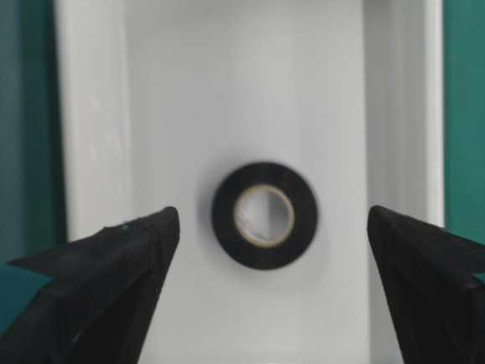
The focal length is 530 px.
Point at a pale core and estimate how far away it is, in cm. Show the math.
Pixel: (264, 215)
Endpoints: (238, 228), (288, 202)
Size in pixels = √((288 - 238)² + (228 - 202)²) = 56 px
Actual size ≈ 3.5 cm
Depth = focal length · actual size / size in pixels = 530 · 3.5 / 56 = 33.1 cm
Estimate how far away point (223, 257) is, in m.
0.35
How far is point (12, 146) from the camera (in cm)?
36.0
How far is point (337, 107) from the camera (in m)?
0.33
